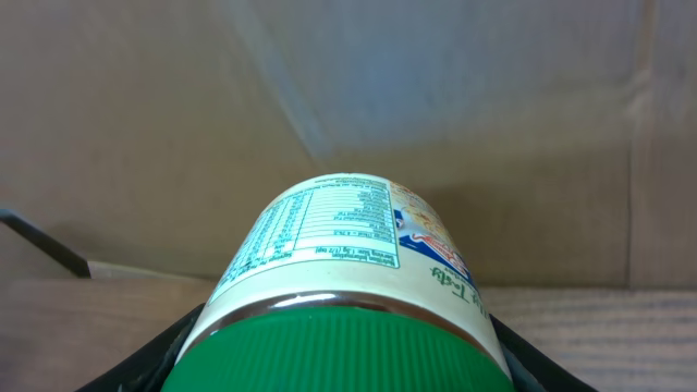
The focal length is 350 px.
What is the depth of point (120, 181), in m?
0.308
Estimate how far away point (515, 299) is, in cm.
20.8
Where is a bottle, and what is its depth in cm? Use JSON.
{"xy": [344, 310], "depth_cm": 5.9}
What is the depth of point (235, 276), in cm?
7.7
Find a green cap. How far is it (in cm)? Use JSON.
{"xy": [310, 348], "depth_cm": 5.4}
